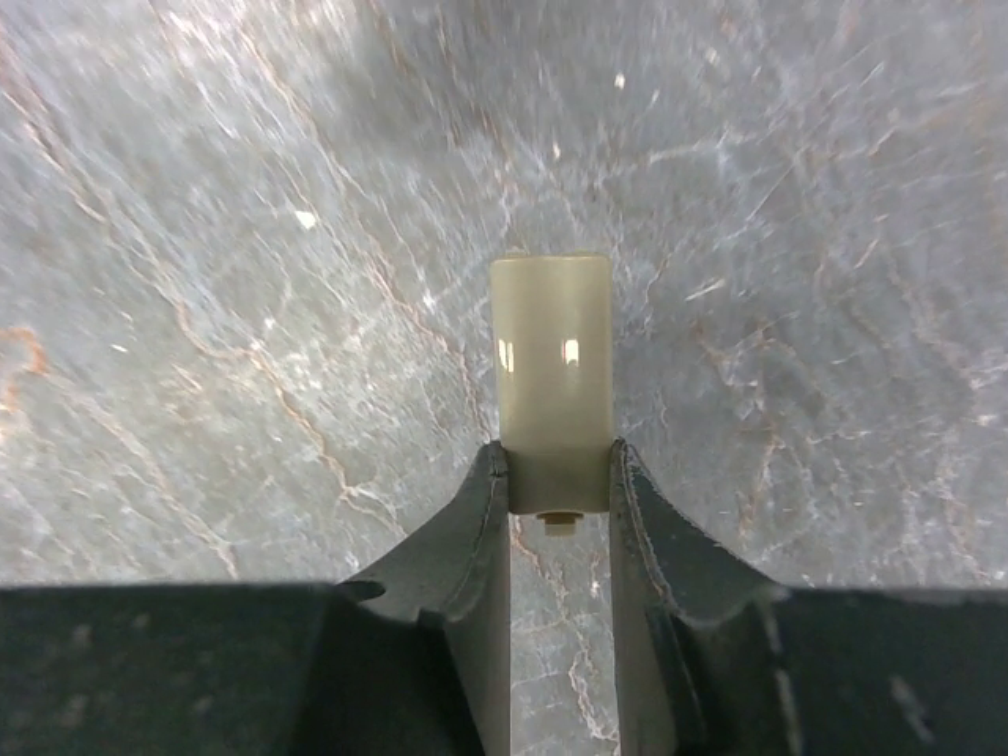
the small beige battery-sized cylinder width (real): 23 mm
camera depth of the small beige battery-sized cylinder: 134 mm
